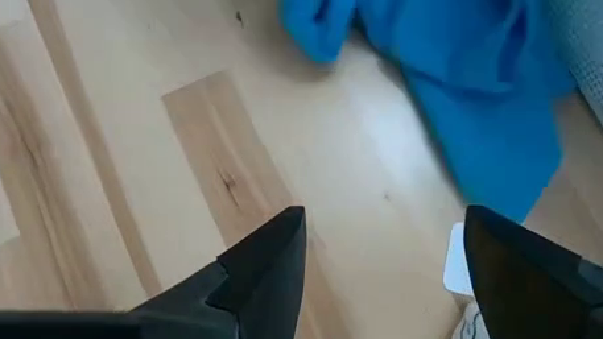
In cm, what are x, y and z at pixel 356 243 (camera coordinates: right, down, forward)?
(2.8, 3.7, 21.6)

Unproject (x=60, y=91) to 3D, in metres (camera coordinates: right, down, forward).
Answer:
(-0.127, -0.041, 0.234)

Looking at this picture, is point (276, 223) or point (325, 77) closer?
point (276, 223)

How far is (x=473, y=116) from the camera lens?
21.6 cm

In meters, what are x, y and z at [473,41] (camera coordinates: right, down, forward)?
(0.090, -0.067, 0.213)

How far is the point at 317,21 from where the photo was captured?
0.695 ft

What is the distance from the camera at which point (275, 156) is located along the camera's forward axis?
0.737ft

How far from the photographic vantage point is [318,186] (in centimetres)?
22.1

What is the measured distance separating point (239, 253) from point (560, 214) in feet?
0.655

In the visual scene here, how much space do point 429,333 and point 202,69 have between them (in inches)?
7.07

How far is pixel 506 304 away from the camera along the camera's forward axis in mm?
81

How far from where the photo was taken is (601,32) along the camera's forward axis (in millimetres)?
179

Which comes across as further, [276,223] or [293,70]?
[293,70]

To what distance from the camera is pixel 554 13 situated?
203mm

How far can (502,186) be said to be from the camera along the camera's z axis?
0.212m

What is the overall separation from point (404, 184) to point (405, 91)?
2.00 inches

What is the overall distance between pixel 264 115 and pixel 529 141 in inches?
5.53

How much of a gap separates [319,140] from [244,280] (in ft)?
0.525

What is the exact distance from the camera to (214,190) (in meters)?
0.223

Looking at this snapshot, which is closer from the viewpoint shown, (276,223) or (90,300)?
(276,223)
